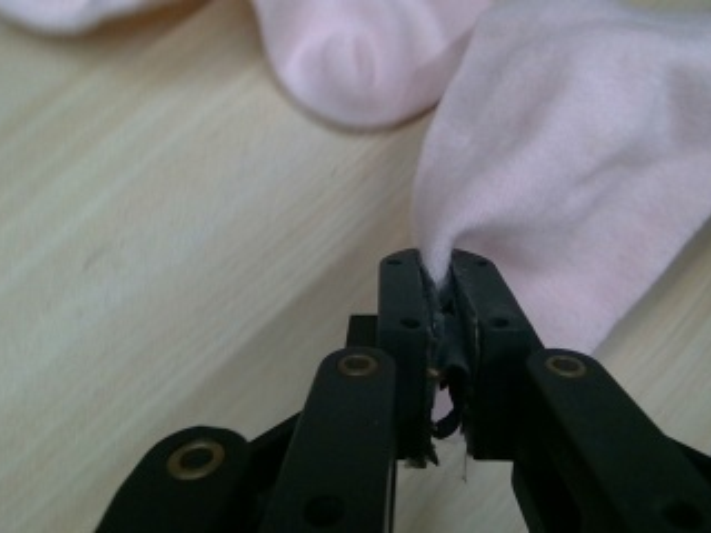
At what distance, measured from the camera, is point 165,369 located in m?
0.13

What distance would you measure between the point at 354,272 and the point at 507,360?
0.228ft

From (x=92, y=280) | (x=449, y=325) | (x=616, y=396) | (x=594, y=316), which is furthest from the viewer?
(x=92, y=280)

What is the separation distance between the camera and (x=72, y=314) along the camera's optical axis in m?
0.13

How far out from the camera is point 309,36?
155mm

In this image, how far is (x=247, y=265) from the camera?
0.14 meters

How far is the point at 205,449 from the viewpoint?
0.203 ft

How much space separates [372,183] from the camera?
14.5 centimetres

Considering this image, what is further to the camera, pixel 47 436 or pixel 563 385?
pixel 47 436

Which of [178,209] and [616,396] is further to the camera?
[178,209]

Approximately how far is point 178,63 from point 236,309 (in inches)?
3.11

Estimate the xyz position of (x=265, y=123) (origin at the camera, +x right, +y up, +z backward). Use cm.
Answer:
(-2.7, 4.3, -14.8)

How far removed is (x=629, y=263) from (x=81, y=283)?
0.14 m

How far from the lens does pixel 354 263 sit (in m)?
0.14

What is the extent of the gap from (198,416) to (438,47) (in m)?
0.13

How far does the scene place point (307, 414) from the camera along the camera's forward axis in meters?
0.06

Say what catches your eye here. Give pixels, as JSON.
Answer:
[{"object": "sock", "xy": [587, 145]}]

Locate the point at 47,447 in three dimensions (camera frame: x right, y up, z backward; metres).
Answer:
(-0.076, -0.045, -0.125)
